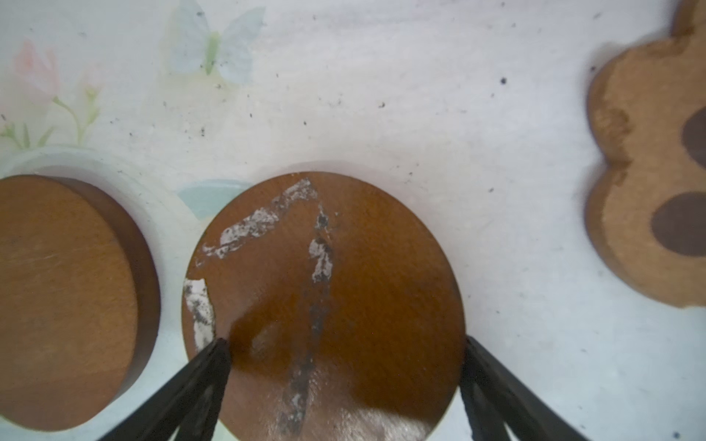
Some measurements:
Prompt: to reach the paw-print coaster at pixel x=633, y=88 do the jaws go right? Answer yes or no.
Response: yes

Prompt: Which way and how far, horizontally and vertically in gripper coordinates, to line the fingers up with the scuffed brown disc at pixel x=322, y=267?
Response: 7mm left, then 32mm up

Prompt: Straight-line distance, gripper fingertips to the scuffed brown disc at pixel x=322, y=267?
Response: 34mm

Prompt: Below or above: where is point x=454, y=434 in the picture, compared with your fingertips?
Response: below

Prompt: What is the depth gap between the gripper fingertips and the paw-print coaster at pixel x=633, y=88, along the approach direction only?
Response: 27mm

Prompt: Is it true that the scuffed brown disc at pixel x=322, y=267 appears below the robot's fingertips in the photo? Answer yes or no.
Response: no

